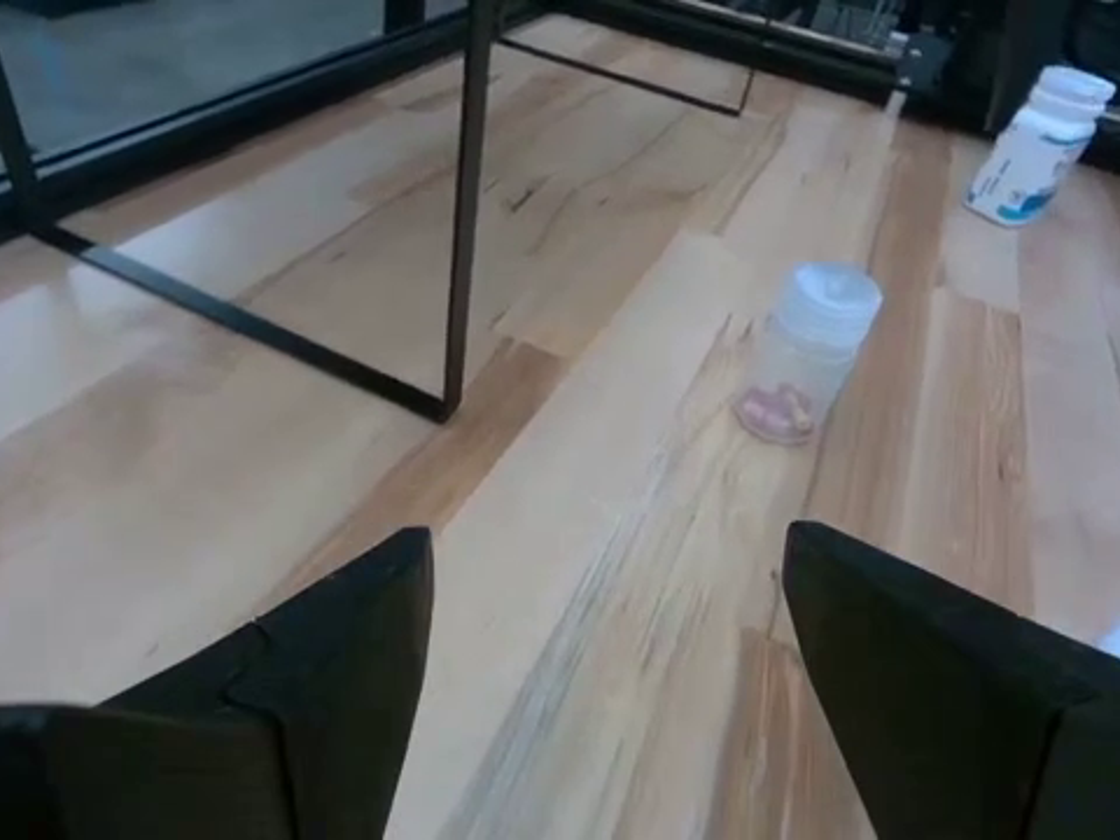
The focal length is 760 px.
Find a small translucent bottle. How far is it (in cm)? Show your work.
Location: (824, 311)
Endpoints: (761, 437), (847, 266)
Size in the image = √((847 − 761)² + (437 − 266)²) = 191 px
Actual size ≈ 6.8 cm
Distance from the camera = focal length × actual size ÷ size in the image = 760 × 6.8 ÷ 191 = 27.1 cm
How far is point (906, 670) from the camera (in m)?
0.076
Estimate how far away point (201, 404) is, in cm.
25.6
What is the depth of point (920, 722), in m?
0.074
